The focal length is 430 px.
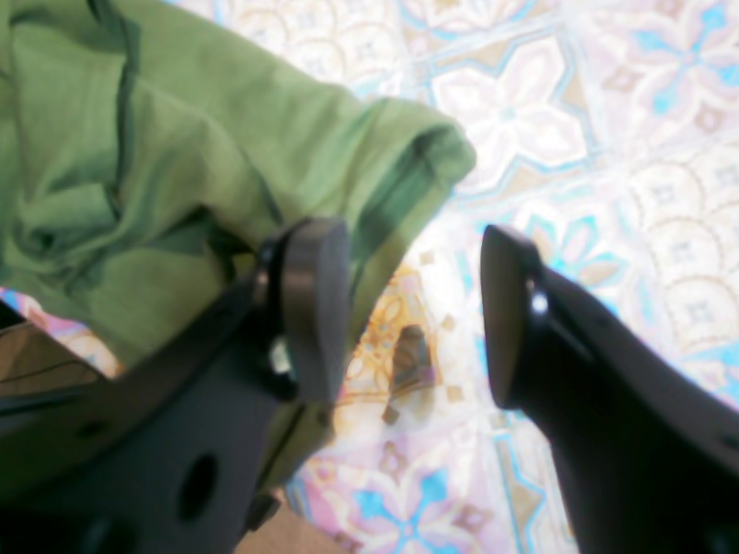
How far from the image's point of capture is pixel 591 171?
7.87 inches

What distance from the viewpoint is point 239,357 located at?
3.17 inches

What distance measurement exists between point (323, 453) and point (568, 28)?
9.59 inches

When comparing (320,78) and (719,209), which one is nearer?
(719,209)

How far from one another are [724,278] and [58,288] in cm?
30.7

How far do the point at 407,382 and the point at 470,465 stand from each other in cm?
4.8

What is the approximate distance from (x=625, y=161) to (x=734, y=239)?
60 mm

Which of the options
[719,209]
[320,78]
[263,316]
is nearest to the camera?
[263,316]

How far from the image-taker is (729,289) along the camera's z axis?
181mm

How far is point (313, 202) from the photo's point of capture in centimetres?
19.8

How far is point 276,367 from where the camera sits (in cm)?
9.4

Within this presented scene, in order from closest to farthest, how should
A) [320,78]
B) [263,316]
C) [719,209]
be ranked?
[263,316] < [719,209] < [320,78]

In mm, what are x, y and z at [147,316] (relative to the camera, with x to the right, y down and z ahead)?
(-101, 18, 208)

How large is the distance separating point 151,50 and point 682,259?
29.0 cm

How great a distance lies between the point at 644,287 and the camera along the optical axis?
0.189 metres

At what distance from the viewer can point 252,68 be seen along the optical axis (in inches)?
9.16

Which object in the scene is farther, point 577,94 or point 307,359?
point 577,94

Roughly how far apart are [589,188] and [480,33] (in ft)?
0.321

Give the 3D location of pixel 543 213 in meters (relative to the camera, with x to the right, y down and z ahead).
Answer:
(0.084, -0.031, 0.202)

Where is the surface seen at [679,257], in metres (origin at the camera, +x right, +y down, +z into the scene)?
(0.143, -0.009, 0.187)

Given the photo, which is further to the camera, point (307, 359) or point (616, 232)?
point (616, 232)

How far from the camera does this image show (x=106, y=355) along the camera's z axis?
21.6 cm

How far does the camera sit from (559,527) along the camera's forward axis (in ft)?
0.609
